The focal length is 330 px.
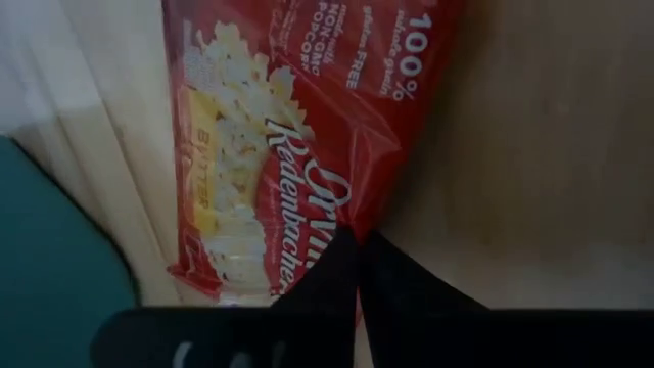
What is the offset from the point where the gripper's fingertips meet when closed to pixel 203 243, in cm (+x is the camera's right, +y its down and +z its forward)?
(-6.1, 0.4, 2.5)

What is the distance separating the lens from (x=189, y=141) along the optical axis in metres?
0.117

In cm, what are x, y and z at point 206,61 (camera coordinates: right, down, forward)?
(-3.8, -3.9, 10.2)

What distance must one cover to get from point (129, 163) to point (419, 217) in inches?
6.42

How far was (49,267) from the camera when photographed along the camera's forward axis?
0.727 feet

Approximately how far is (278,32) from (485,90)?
54 mm

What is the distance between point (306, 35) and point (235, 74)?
0.089 feet

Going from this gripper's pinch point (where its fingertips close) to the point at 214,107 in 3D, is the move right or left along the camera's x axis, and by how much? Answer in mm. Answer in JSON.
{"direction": "left", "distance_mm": 47}

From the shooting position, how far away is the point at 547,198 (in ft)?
0.238

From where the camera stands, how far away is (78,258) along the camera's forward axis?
23.2 cm

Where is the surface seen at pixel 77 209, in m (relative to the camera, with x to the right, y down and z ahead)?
(-0.192, 0.017, 0.250)

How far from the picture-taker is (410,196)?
0.094 metres

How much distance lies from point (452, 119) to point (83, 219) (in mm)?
273

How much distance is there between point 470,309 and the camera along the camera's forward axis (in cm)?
5.8

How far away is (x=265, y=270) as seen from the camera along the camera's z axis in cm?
12.2

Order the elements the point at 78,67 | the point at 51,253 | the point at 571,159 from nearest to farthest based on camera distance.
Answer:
the point at 571,159 → the point at 78,67 → the point at 51,253

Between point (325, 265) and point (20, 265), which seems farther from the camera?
point (20, 265)

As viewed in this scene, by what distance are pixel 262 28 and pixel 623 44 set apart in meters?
0.079

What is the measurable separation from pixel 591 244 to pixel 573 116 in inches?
1.14

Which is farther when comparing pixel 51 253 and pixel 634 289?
pixel 51 253

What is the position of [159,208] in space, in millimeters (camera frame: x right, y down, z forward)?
(-93, 11, 181)

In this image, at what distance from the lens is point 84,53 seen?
0.165 metres

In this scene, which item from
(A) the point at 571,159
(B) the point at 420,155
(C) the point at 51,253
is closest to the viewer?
(A) the point at 571,159

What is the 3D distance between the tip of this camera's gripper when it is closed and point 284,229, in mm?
26

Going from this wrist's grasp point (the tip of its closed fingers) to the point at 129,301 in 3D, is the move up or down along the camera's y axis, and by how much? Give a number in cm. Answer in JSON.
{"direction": "down", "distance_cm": 6.5}

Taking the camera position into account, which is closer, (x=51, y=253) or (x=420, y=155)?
(x=420, y=155)

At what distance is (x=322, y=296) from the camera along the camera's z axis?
0.062 metres
